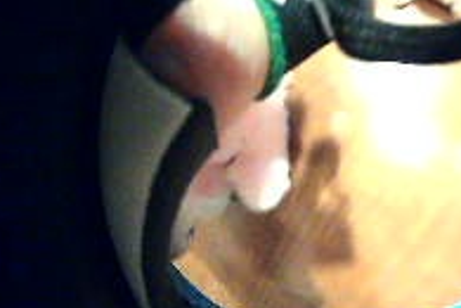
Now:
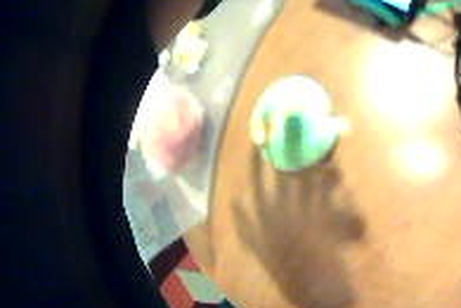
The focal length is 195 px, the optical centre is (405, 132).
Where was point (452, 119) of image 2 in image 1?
out of view
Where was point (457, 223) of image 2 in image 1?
out of view
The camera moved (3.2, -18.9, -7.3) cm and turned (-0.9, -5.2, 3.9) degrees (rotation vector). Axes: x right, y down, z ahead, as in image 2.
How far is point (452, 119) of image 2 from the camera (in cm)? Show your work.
In image 1: out of view, so can't triangulate
Estimated depth ≈ 24.1 cm
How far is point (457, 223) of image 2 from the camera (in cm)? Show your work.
In image 1: out of view, so can't triangulate
Estimated depth ≈ 24.1 cm
